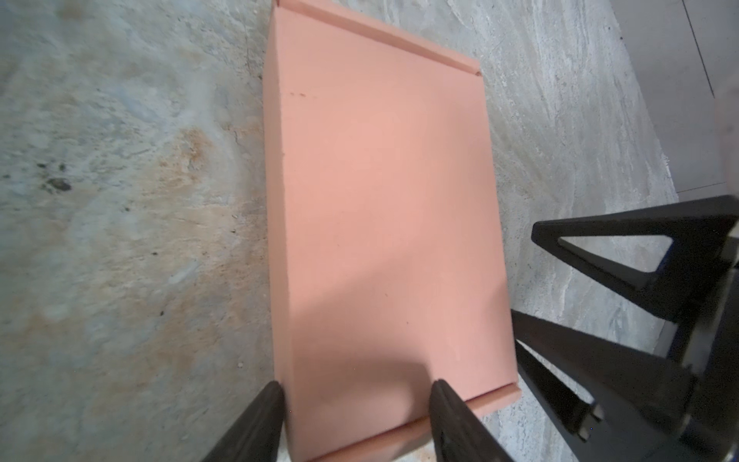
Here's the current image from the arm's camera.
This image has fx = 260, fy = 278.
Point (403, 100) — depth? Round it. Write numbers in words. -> Four inches.
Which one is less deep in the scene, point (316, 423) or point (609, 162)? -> Point (316, 423).
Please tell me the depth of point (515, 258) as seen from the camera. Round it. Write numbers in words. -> Eight inches.
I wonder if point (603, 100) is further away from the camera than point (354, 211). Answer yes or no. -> Yes.
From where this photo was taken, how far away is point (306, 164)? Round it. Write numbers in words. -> Four inches.
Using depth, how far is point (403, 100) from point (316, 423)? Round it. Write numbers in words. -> Five inches.
